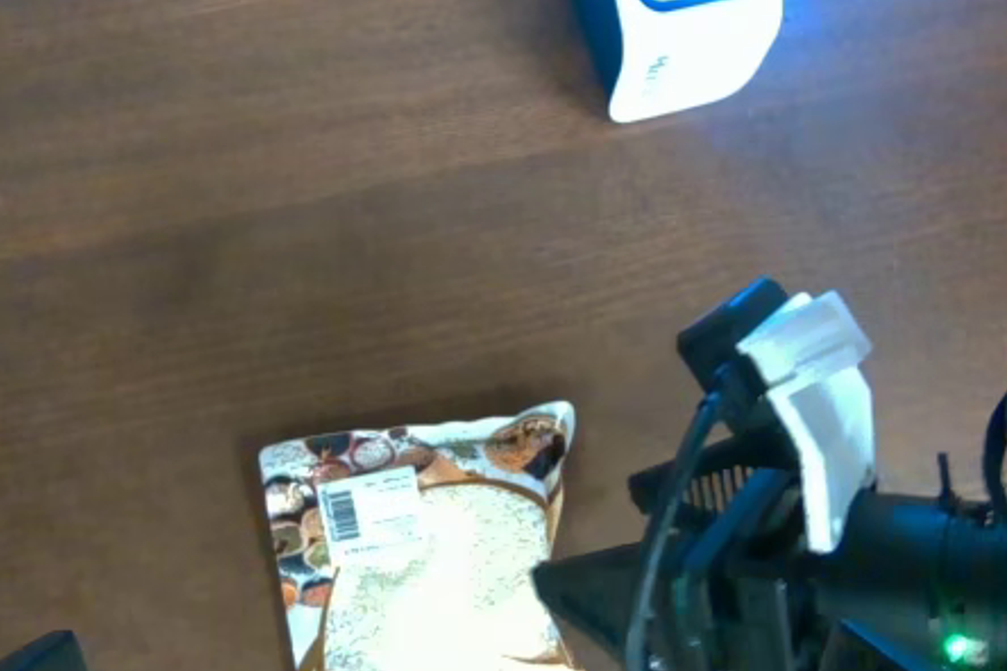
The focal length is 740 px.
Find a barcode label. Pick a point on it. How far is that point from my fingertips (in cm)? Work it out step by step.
Where the fingertips would meet: at (454, 667), depth ≈ 9.5 cm
Barcode label: at (370, 504), depth ≈ 35.7 cm
Forward = object depth - fingertip depth = 35.7 - 9.5 = 26.2 cm
Right of the fingertips ≈ -4.3 cm
Down from the fingertips ≈ 1.3 cm
Total distance = √(forward² + right² + down²) = √(26.2² + (-4.3)² + 1.3²) = 26.6 cm
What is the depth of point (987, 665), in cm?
19.7
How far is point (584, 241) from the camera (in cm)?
40.7
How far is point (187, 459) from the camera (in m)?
0.364
